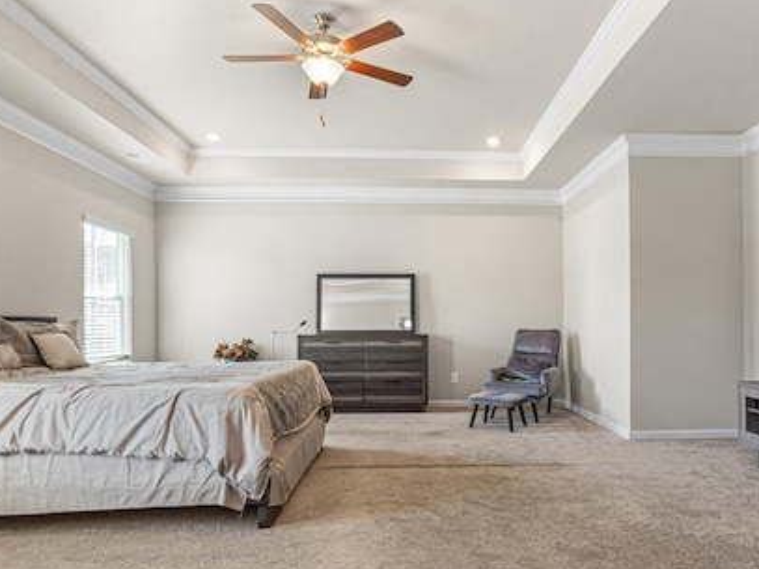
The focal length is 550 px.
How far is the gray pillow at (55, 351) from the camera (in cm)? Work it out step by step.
Endpoints: (31, 335), (86, 365)
Actual span ≈ 45.1 cm
Span in pixels = √((86 - 31)² + (365 - 335)²) = 63 px
Depth = focal length × actual span / span in pixels = 550 × 45.1 / 63 = 393.7 cm
